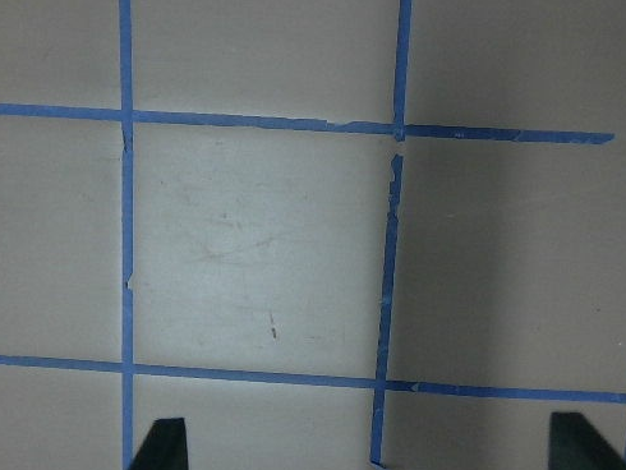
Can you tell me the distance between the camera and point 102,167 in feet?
1.748

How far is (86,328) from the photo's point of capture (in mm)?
571

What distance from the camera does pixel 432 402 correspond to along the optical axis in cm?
57.0

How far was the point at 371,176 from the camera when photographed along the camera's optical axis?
52.3 centimetres

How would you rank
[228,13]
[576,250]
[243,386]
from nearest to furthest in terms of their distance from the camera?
[228,13]
[576,250]
[243,386]

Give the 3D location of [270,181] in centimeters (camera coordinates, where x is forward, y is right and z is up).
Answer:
(52.9, -3.8, 4.7)

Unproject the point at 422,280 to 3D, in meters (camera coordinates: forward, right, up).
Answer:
(0.543, 0.099, -0.041)

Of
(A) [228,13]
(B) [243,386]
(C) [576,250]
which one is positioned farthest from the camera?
(B) [243,386]

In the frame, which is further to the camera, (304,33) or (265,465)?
(265,465)

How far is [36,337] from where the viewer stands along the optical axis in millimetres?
575

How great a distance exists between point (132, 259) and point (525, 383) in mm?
384

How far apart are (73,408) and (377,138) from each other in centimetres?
39.0

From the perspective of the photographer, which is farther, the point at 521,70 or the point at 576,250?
the point at 576,250

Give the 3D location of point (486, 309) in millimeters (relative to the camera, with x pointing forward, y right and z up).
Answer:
(548, 159, -68)

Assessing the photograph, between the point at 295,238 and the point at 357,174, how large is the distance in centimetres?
8.0

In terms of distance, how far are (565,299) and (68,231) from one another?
17.96 inches

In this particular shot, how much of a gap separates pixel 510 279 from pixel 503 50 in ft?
0.660

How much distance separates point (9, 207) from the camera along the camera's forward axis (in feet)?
1.790

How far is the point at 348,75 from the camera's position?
0.504 metres

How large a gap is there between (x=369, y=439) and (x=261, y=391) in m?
0.115

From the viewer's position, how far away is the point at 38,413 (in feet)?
1.946

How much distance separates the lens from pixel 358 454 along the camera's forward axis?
586mm
